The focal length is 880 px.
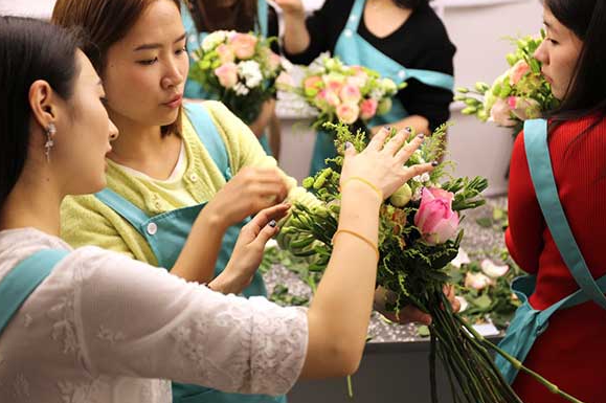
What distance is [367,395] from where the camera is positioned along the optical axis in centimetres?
230

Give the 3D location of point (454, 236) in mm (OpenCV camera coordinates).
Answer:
(243, 55, 1413)

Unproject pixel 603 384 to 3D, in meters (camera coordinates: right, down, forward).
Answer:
(0.56, 0.34, 1.65)

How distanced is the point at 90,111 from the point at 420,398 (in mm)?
1448

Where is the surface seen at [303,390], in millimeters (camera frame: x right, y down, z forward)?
(0, 488, 2268)

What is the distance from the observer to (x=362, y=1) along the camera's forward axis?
285 cm

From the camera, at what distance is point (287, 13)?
2.88m

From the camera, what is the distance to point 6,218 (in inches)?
44.1

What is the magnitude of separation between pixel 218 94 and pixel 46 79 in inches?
63.0

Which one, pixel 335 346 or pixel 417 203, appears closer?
pixel 335 346

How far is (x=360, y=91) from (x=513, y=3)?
141 centimetres

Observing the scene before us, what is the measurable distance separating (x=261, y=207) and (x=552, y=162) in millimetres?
522

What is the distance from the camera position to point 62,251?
1.07m

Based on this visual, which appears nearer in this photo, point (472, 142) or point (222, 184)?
point (222, 184)

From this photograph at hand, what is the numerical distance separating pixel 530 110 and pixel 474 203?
0.60 metres

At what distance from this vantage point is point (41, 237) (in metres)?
1.11

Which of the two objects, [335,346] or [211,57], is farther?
[211,57]

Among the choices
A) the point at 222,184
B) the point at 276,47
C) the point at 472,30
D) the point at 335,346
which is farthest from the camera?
the point at 472,30

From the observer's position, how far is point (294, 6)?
2.82 m

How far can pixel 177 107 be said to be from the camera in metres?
1.58

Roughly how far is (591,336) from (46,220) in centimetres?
103

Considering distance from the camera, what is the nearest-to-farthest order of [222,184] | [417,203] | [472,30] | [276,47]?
[417,203] < [222,184] < [276,47] < [472,30]

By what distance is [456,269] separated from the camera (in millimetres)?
2335
